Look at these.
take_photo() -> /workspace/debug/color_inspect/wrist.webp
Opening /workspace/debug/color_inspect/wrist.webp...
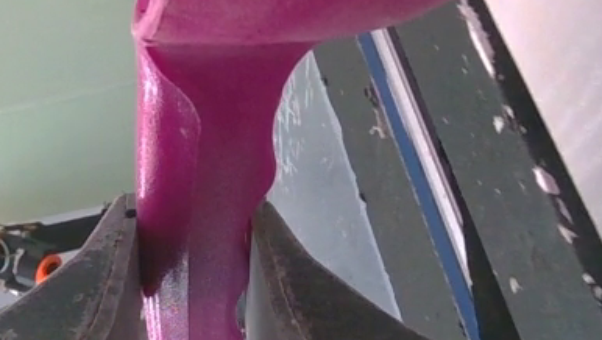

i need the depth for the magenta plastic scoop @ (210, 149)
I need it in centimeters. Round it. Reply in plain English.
Around 11 centimetres.
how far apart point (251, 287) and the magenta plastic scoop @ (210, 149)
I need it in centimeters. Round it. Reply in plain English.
approx 3 centimetres
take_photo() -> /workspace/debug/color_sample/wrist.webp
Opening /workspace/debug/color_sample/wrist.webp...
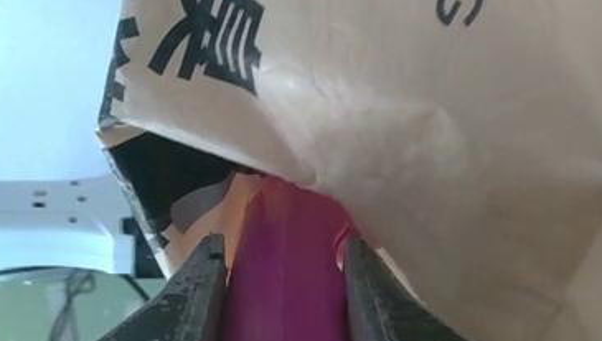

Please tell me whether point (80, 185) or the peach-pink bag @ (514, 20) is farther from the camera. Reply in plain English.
Point (80, 185) is more distant.
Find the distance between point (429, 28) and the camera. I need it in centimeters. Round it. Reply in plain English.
Looks like 14 centimetres.
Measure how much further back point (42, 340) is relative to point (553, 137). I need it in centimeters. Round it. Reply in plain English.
That's about 83 centimetres.
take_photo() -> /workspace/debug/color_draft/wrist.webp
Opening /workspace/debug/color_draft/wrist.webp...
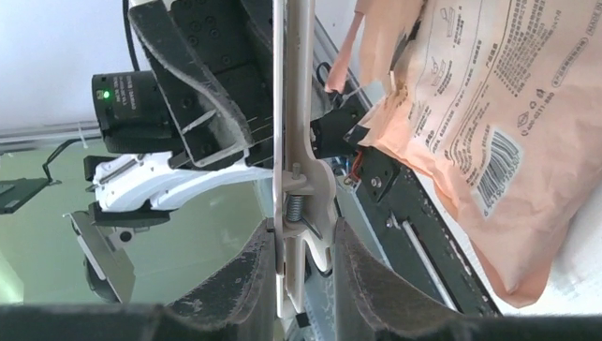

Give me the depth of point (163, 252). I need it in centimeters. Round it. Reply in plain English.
Maybe 166 centimetres.
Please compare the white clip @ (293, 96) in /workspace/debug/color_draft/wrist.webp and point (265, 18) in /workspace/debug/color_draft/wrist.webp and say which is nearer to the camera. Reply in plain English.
The white clip @ (293, 96) in /workspace/debug/color_draft/wrist.webp is nearer the lens.
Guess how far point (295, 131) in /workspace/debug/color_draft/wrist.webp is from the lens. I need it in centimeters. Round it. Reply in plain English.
It's about 14 centimetres away.
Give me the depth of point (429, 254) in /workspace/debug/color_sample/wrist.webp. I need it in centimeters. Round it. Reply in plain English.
Estimated at 15 centimetres.
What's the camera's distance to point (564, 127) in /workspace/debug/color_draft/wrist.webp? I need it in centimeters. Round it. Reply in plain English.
I'd estimate 23 centimetres.
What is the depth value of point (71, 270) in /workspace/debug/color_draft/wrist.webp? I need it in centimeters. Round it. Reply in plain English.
About 157 centimetres.
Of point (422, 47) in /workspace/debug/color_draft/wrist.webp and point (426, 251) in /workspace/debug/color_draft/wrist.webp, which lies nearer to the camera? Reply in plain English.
Point (422, 47) in /workspace/debug/color_draft/wrist.webp, by the look of it.
